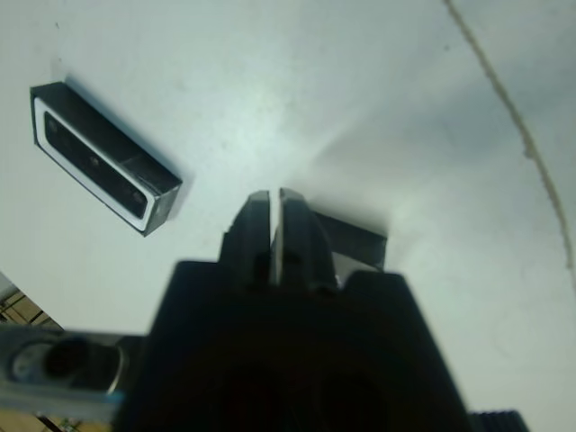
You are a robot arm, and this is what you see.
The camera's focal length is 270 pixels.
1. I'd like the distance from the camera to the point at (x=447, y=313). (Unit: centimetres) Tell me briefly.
From the lens, the point at (x=447, y=313) is about 14.3 centimetres away.
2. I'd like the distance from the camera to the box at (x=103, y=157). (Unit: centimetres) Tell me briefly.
From the lens, the box at (x=103, y=157) is about 16.4 centimetres away.
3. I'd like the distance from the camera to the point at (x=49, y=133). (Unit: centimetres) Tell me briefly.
From the lens, the point at (x=49, y=133) is about 17.5 centimetres away.
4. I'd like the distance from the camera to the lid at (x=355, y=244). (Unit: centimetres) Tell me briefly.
From the lens, the lid at (x=355, y=244) is about 12.9 centimetres away.
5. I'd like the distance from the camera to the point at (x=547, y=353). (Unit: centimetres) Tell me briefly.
From the lens, the point at (x=547, y=353) is about 13.0 centimetres away.
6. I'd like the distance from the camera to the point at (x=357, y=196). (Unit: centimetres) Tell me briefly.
From the lens, the point at (x=357, y=196) is about 13.0 centimetres away.
